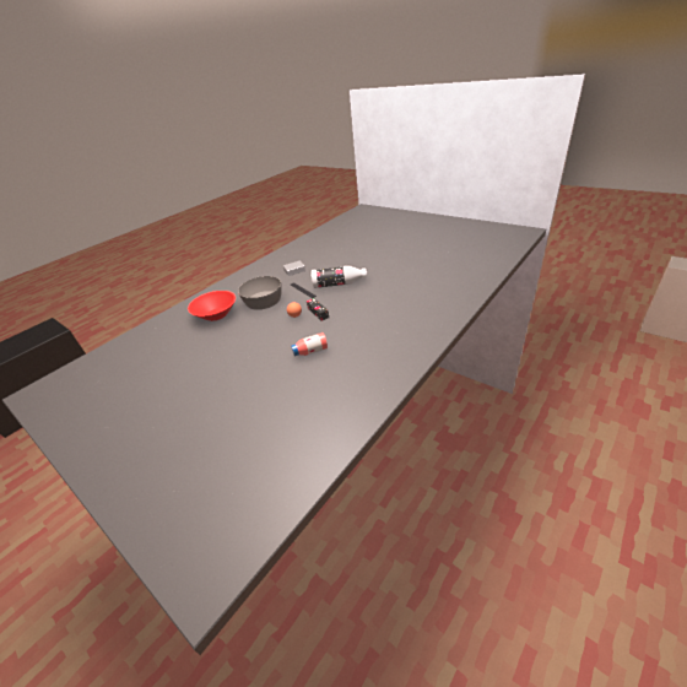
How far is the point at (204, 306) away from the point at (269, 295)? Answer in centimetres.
About 23.0cm.
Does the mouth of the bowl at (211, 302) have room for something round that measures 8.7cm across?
Yep.
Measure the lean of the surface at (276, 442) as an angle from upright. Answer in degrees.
About 90°.
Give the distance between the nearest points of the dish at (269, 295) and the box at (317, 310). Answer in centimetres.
About 10.6cm.
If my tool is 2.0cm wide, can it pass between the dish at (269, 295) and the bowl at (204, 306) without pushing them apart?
Nope.
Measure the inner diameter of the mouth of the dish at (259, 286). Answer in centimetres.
About 13.9cm.
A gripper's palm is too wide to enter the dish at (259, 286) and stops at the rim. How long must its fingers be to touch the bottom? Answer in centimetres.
About 5.1cm.
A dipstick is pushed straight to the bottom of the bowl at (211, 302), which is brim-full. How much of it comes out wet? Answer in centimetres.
About 4.3cm.
